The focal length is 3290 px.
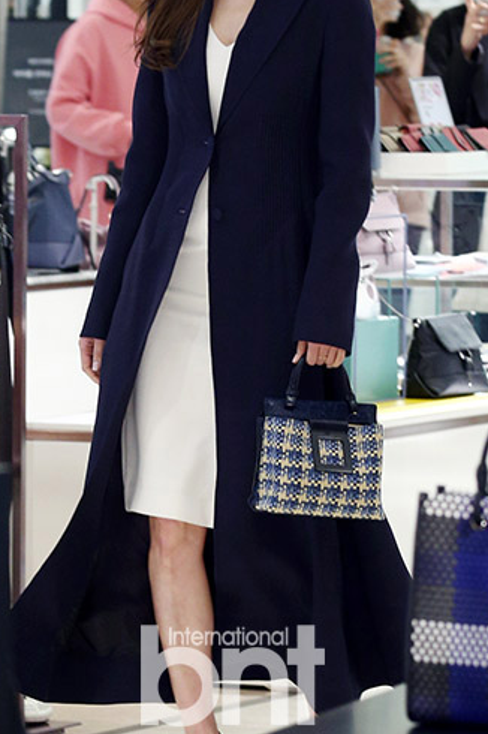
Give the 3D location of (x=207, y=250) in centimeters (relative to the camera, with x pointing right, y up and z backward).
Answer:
(-6, 20, -565)

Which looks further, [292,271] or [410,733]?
[292,271]

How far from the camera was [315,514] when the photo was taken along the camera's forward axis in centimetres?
549

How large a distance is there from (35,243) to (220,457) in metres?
4.75

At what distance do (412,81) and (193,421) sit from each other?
11.4 ft

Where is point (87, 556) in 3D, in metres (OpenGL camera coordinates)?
(-0.28, -0.34, -5.87)

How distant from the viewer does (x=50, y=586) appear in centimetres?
589

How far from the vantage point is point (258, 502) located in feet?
17.9

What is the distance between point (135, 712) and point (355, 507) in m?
2.03

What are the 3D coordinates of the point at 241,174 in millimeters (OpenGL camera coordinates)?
(-4, 328, -5608)

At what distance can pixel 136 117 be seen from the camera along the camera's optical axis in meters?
5.90

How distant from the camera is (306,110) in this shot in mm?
5641

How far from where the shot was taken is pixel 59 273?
10407mm

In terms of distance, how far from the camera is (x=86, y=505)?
579cm

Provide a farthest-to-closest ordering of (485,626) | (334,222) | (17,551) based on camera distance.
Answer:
(17,551), (334,222), (485,626)

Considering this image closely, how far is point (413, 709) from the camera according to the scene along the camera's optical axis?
12.0 feet

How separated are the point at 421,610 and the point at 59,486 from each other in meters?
3.85

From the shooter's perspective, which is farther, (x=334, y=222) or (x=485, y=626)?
(x=334, y=222)

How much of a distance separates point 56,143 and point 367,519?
6.59m

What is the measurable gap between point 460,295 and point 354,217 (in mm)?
2722

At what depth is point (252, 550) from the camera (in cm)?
572

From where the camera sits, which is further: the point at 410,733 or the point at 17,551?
the point at 17,551

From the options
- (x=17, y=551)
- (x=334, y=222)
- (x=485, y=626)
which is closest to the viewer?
(x=485, y=626)
